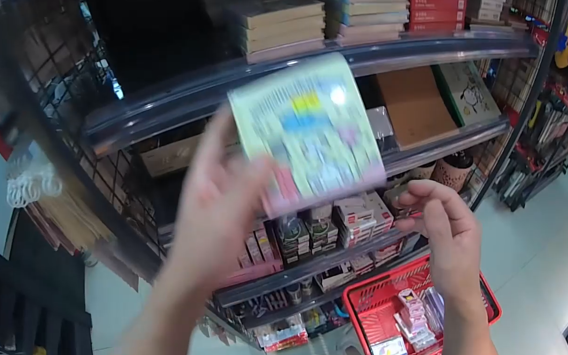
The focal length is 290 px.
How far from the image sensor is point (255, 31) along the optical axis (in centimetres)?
29.8

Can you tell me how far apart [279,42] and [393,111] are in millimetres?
311

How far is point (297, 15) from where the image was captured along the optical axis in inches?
12.03

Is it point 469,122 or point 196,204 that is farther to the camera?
point 469,122

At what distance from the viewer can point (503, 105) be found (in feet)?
1.965

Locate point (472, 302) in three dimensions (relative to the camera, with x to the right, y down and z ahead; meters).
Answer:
(0.199, 0.130, 0.236)

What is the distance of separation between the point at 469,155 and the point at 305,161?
2.614ft

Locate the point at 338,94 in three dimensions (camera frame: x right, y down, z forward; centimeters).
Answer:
(4.3, -6.6, 21.7)

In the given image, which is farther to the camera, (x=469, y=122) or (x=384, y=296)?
(x=384, y=296)

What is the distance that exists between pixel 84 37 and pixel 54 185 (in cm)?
27.1

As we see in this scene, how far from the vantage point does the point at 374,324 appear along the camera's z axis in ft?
2.959

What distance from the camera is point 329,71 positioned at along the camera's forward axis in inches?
8.55

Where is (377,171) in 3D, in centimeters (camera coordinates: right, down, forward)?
(7.3, -0.5, 21.8)

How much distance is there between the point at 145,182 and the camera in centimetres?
52.3

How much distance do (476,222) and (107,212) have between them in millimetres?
455

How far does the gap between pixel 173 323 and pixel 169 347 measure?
0.043 metres

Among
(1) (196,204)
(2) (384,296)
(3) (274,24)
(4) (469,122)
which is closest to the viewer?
(1) (196,204)

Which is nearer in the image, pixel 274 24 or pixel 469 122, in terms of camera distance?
pixel 274 24

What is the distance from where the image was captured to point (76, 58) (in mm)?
323

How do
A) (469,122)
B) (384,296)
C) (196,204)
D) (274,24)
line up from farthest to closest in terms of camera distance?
(384,296)
(469,122)
(274,24)
(196,204)

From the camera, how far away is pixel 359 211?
655 mm

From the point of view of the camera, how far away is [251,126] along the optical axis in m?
0.235

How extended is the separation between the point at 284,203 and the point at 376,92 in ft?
1.304
